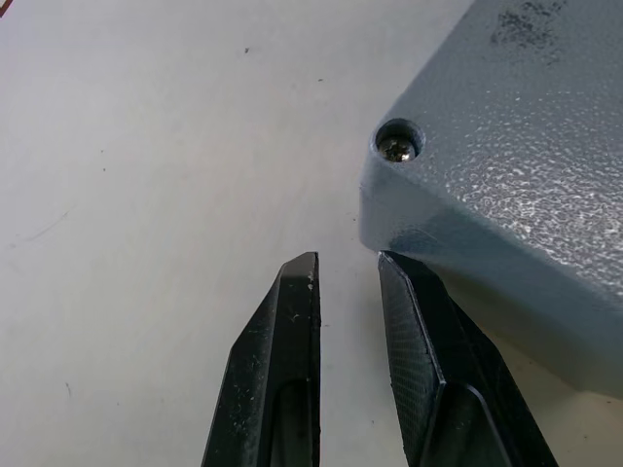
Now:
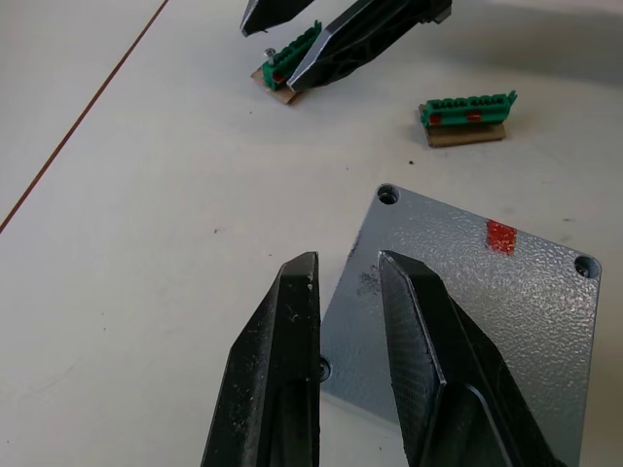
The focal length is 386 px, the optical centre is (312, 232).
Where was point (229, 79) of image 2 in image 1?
out of view
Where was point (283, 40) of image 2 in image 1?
out of view
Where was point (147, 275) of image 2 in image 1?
[147, 109]
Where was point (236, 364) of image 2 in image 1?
on the gripper
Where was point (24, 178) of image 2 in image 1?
out of view
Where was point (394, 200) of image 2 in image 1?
moved
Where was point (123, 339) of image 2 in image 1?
[117, 185]
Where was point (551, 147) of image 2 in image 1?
out of view
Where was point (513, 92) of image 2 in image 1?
out of view
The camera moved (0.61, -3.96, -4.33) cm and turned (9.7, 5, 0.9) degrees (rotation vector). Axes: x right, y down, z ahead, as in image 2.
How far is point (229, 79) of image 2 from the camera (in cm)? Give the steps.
In image 1: out of view, so can't triangulate
Depth ≈ 23.1 cm
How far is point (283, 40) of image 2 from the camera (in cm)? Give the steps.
In image 1: out of view, so can't triangulate
Depth ≈ 24.5 cm
